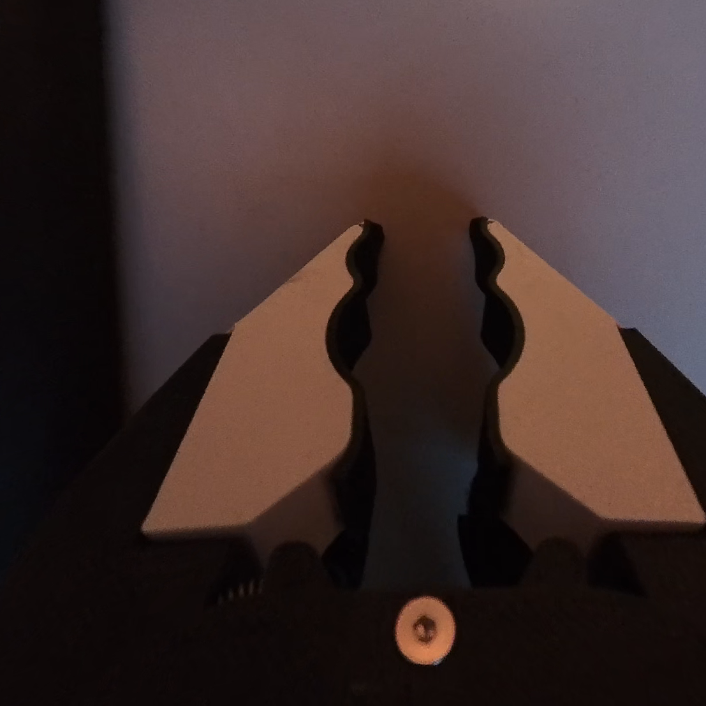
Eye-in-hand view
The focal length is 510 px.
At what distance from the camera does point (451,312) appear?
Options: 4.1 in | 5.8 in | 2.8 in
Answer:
5.8 in
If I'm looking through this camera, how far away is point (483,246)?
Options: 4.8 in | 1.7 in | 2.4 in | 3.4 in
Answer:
4.8 in
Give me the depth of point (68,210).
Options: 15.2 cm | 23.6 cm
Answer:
15.2 cm
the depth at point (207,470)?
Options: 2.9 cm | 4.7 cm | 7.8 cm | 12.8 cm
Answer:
7.8 cm
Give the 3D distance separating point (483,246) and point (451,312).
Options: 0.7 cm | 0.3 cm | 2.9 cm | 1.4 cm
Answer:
2.9 cm
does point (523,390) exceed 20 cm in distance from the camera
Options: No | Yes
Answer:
No
